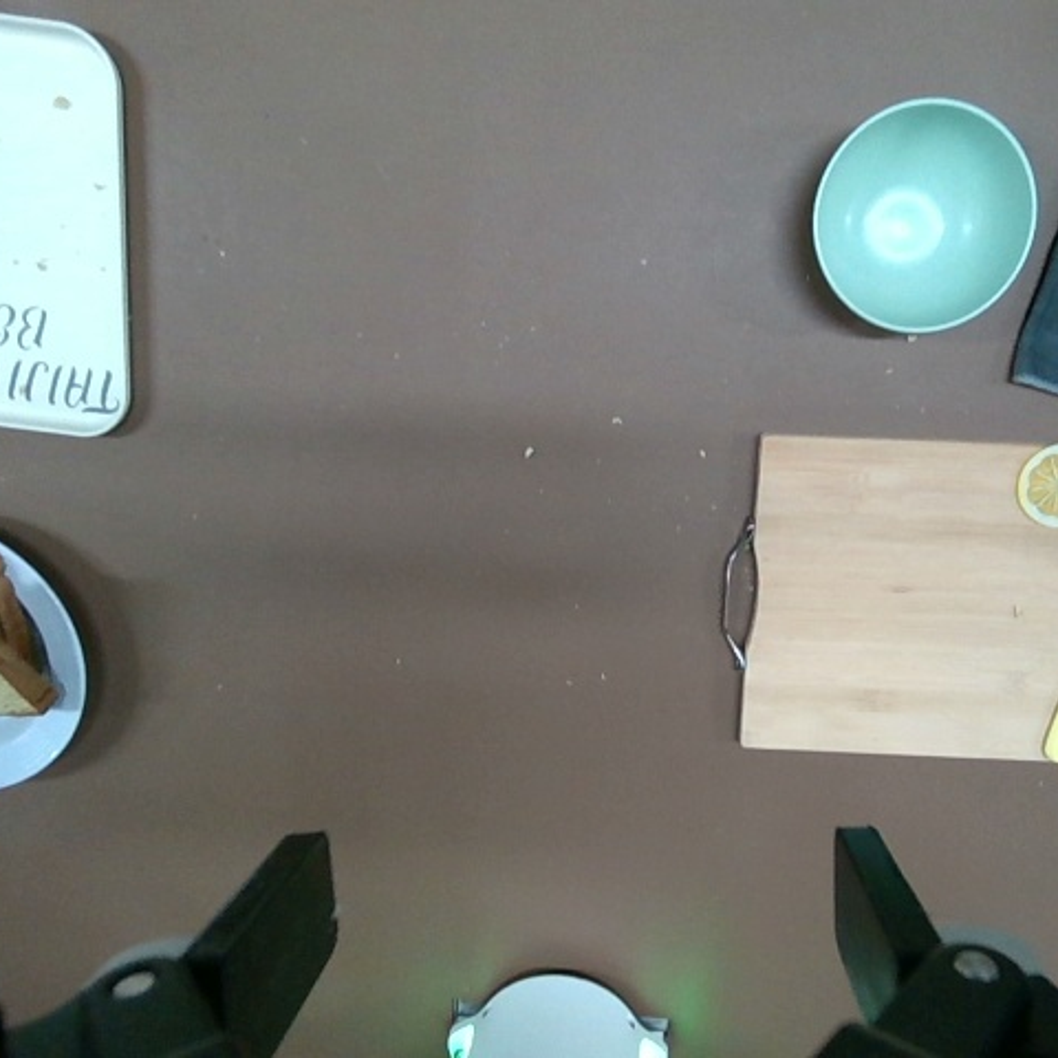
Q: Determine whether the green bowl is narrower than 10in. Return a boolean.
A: true
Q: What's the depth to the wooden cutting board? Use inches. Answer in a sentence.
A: The depth of the wooden cutting board is 24.1in.
